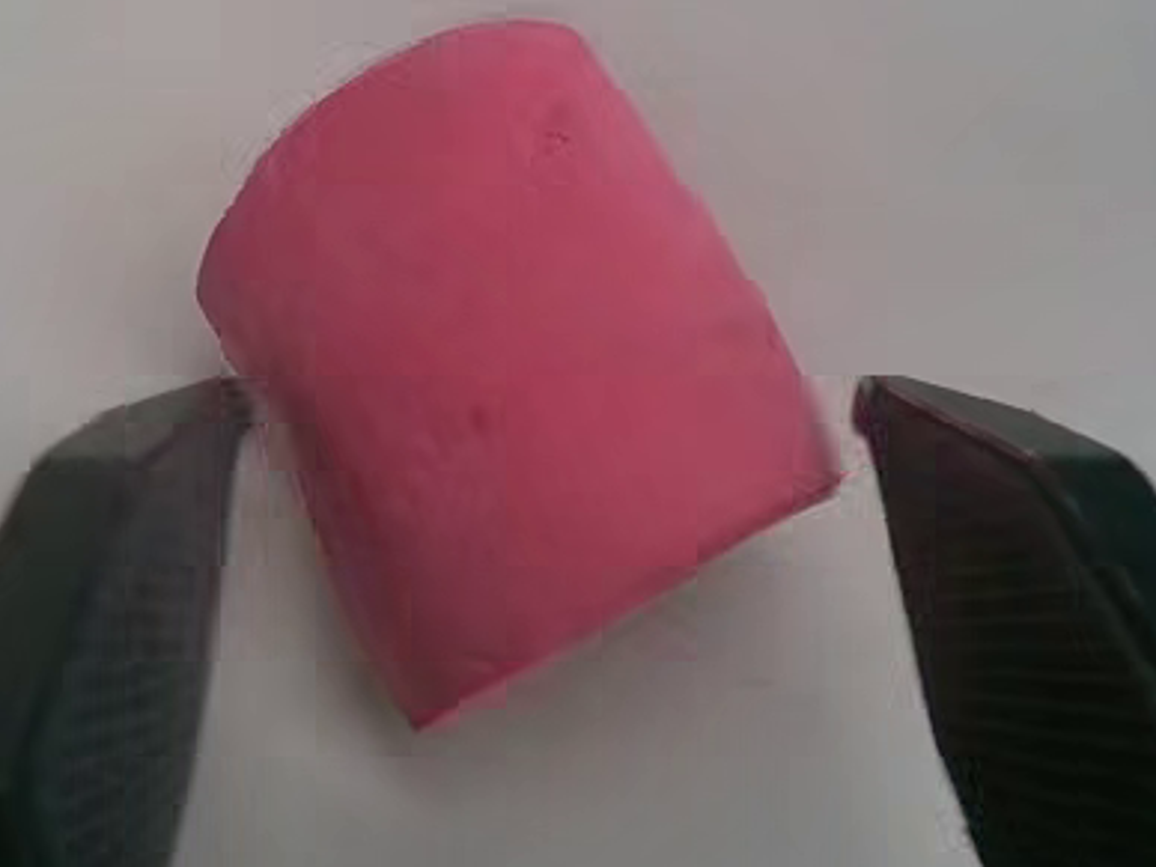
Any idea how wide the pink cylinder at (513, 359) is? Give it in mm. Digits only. 42
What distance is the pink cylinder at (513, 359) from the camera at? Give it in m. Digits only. 0.091
